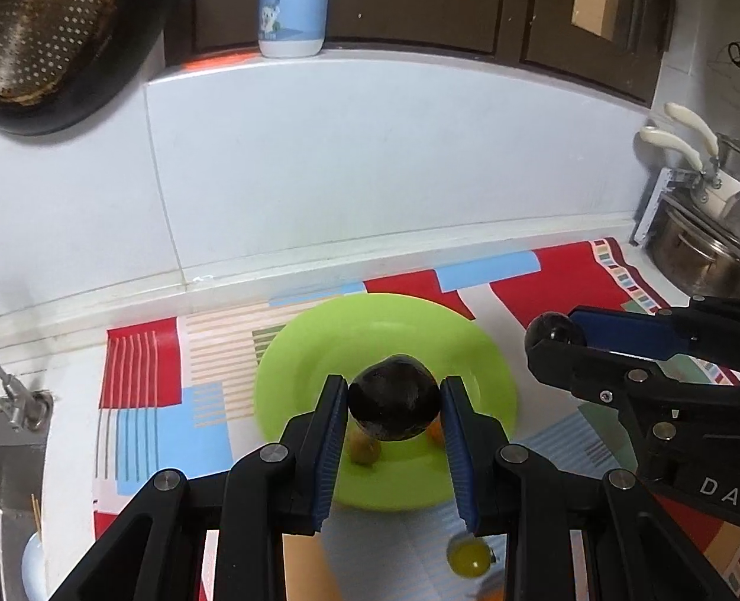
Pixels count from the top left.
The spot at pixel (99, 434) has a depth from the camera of 233 millimetres.
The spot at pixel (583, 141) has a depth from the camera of 386 millimetres.
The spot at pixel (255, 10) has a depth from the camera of 245 millimetres.
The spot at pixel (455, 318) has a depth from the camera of 353 millimetres.
